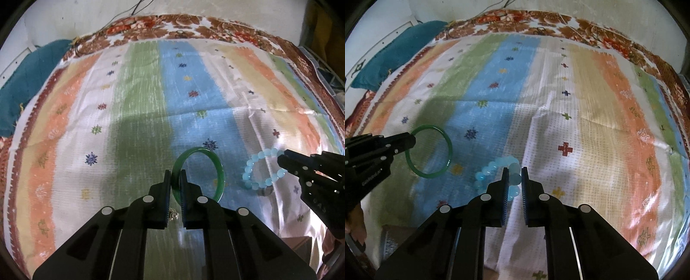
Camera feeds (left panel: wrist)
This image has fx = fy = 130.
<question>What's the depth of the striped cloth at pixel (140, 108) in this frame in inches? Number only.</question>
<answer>9.1</answer>
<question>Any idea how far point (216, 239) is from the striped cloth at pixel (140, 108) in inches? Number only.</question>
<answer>9.0</answer>
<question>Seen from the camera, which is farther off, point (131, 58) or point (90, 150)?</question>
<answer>point (131, 58)</answer>
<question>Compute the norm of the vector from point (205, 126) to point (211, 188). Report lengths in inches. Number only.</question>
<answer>3.9</answer>
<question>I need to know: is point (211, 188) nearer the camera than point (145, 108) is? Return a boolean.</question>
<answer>True</answer>
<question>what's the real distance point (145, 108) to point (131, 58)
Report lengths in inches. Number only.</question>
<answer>8.9</answer>
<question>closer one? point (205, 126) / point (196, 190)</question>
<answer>point (196, 190)</answer>
